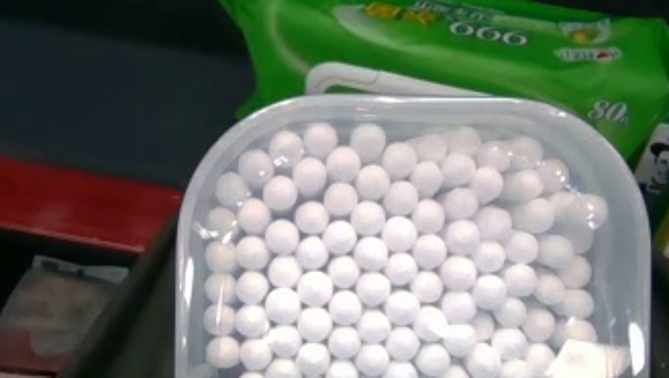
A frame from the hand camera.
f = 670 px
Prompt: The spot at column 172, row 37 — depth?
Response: 19.1 in

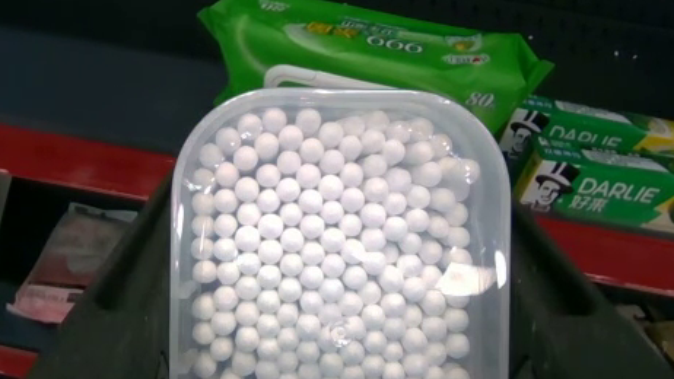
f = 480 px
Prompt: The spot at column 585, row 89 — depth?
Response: 24.2 in

